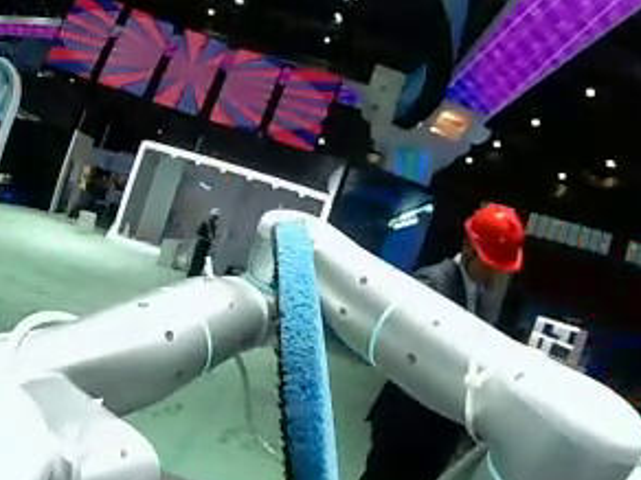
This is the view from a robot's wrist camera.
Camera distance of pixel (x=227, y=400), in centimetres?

353.7 centimetres

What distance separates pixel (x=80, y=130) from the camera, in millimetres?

7074 millimetres

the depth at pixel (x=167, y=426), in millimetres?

2708 millimetres

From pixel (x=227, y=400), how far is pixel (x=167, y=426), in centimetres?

86.9 centimetres

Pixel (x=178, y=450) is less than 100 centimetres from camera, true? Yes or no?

no

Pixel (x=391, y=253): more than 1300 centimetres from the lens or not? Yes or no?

no

